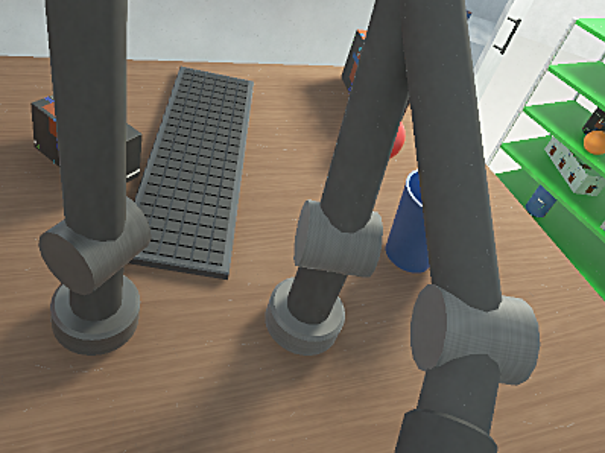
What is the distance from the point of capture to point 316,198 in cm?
78.6

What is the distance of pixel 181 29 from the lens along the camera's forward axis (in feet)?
3.364

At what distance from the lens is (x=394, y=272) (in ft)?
2.368

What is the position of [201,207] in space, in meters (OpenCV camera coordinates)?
(-0.129, -0.024, 0.696)

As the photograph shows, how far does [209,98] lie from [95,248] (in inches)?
18.74

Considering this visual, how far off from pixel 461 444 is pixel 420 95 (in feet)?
0.777

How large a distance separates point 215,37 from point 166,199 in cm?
50.9

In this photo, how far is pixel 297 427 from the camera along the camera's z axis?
546 millimetres

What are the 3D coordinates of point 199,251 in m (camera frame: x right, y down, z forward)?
(-0.120, 0.029, 0.642)

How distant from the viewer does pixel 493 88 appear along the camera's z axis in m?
2.733

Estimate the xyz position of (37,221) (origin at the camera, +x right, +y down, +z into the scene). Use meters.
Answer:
(-0.312, -0.006, 0.633)

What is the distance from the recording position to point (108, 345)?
21.01 inches

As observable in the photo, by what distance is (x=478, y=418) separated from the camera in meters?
0.375

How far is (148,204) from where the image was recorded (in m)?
0.674

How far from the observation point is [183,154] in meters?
0.754

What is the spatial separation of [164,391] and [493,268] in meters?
0.325
